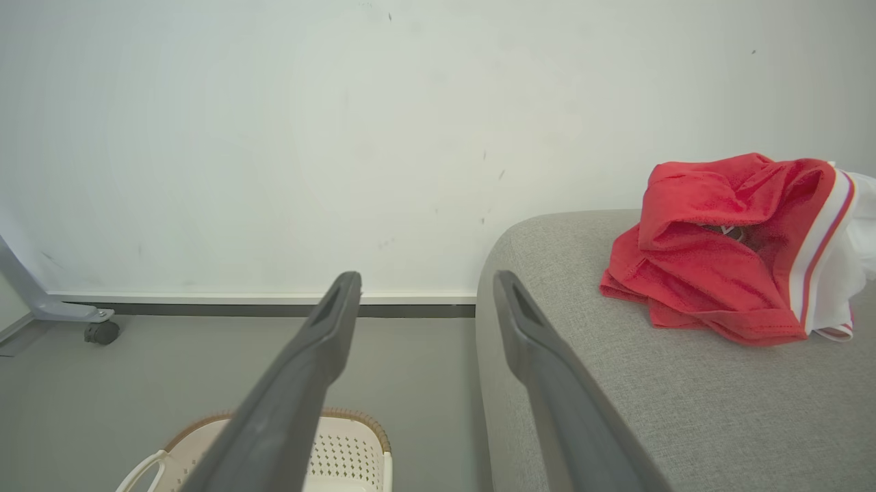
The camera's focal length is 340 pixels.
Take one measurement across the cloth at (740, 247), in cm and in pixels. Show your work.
Actual size ≈ 14.4 cm
Edges: (723, 335), (759, 154)
Apparent size = √((759 - 723)² + (335 - 154)²) = 185 px
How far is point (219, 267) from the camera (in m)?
0.73
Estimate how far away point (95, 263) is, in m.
0.74
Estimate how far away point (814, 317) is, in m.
0.23
